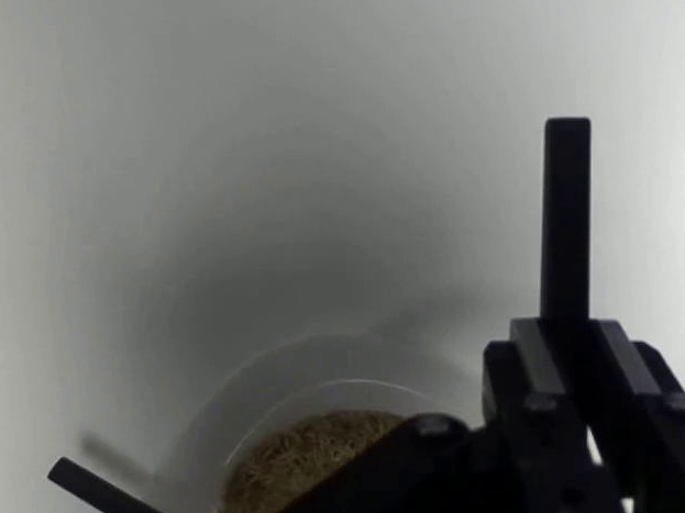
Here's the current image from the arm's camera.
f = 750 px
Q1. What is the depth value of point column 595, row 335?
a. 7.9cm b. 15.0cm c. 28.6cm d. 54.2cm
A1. b. 15.0cm

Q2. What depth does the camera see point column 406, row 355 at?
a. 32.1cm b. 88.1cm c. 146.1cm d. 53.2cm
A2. a. 32.1cm

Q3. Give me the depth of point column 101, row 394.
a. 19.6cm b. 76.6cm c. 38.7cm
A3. c. 38.7cm

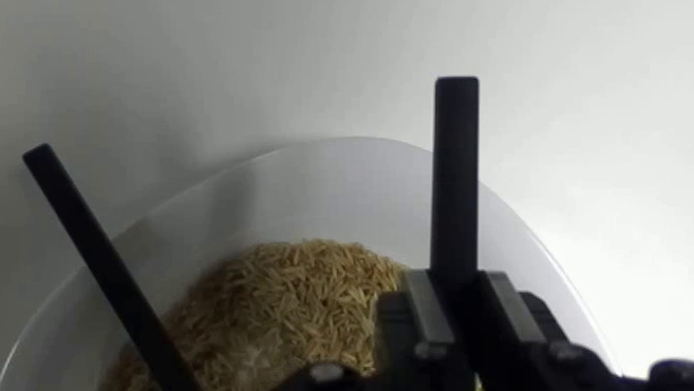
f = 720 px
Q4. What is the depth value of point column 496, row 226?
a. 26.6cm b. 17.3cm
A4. a. 26.6cm

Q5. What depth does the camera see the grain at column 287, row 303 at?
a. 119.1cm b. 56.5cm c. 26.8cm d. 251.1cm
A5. c. 26.8cm

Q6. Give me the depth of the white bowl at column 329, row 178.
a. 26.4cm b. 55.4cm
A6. a. 26.4cm

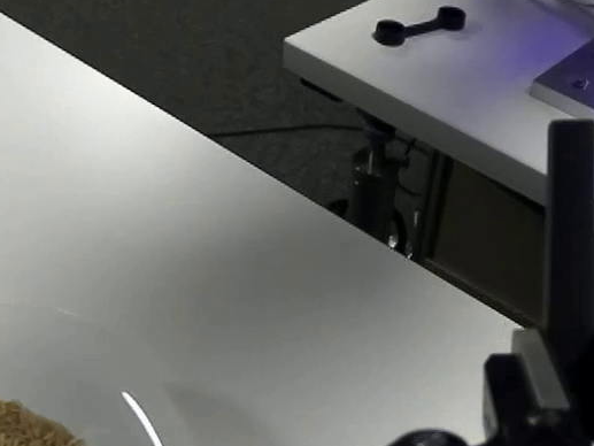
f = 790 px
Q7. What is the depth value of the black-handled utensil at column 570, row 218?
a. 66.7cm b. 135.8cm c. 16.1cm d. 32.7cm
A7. c. 16.1cm

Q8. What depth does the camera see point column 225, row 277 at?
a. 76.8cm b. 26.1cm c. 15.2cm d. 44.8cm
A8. d. 44.8cm

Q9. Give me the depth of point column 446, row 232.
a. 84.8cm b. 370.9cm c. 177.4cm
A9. a. 84.8cm

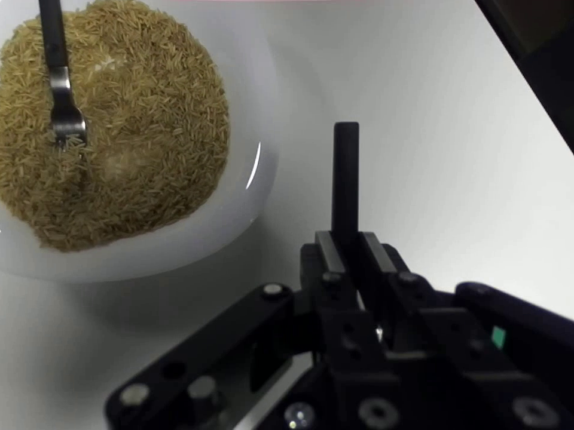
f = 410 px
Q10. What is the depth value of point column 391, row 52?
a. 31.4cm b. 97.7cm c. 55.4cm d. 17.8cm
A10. a. 31.4cm

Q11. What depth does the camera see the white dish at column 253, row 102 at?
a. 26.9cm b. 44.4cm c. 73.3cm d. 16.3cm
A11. a. 26.9cm

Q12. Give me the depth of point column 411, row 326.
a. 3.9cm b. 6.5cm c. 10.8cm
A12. c. 10.8cm

